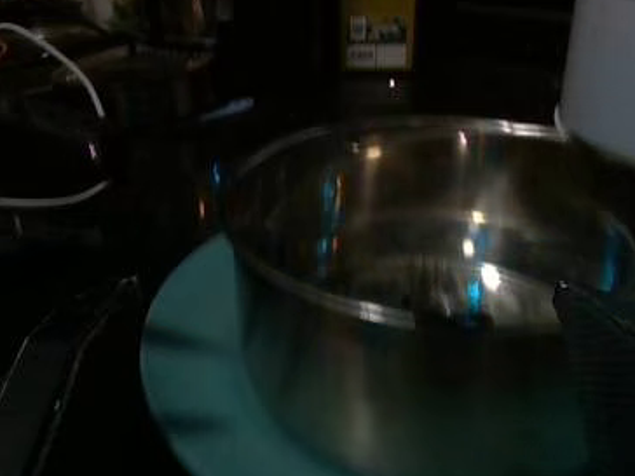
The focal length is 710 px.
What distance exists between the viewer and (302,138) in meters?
0.262

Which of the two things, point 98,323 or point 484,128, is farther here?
point 484,128

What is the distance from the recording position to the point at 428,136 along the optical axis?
0.270m

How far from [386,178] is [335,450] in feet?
0.378

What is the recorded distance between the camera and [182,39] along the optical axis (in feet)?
1.858

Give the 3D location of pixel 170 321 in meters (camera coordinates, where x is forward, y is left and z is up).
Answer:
(0.252, 0.053, -0.030)

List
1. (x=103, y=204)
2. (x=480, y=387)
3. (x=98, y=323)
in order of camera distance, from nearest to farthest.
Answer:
(x=98, y=323)
(x=480, y=387)
(x=103, y=204)

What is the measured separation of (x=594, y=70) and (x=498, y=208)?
0.199m

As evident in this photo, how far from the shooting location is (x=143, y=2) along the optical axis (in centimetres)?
57.5

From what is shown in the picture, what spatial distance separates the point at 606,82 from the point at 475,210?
190 millimetres

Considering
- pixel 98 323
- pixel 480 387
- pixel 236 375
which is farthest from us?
pixel 236 375

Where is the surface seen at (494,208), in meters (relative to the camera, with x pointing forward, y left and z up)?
(0.272, -0.068, 0.012)

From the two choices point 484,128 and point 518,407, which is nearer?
point 518,407

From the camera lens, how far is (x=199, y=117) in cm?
53.5

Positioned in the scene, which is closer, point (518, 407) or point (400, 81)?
point (518, 407)

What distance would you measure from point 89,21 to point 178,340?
614 millimetres

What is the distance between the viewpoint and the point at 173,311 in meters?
0.257

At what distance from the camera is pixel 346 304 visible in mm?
177

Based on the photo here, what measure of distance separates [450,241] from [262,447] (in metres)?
0.118

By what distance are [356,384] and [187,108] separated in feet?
1.290

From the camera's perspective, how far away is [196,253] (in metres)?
0.283

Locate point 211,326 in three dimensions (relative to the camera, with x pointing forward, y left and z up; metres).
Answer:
(0.252, 0.038, -0.031)

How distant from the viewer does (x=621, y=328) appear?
93 mm
